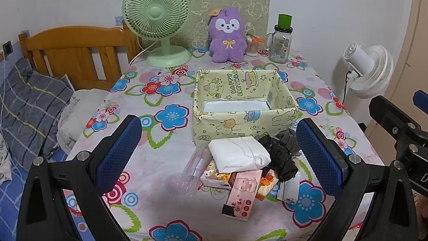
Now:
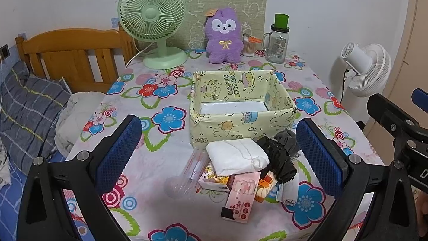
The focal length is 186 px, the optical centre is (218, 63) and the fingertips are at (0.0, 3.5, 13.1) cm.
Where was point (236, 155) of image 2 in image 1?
[239, 153]
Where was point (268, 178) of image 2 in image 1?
[269, 176]
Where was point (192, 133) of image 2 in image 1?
[194, 130]
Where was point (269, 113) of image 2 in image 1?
[272, 111]
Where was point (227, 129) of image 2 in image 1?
[229, 127]
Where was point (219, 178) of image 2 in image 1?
[221, 176]
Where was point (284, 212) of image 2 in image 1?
[285, 210]
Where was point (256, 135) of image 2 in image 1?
[258, 133]
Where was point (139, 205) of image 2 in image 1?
[141, 202]
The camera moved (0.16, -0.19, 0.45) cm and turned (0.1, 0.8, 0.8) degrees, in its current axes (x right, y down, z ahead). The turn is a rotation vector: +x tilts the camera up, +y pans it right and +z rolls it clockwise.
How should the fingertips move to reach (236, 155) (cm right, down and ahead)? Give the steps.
Same point in image 1: (239, 153)
Lens distortion: too large to triangulate
Depth by eye ~ 26.5 cm
Right of the camera ~ 2.9 cm
Down from the camera ~ 14.4 cm
From the fingertips = (right, down, depth) - fingertips = (2.9, 14.4, 26.5) - (0.0, 3.5, 13.1) = (2.9, 10.9, 13.4) cm
Between the fingers? no
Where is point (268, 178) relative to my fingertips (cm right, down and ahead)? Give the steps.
Same point in image 1: (269, 176)
Lens distortion: too large to triangulate
Depth by eye ~ 26.3 cm
Right of the camera ~ 8.4 cm
Down from the camera ~ 19.3 cm
From the fingertips = (right, down, depth) - fingertips = (8.4, 19.3, 26.3) - (0.0, 3.5, 13.1) = (8.4, 15.8, 13.2) cm
Between the fingers? no
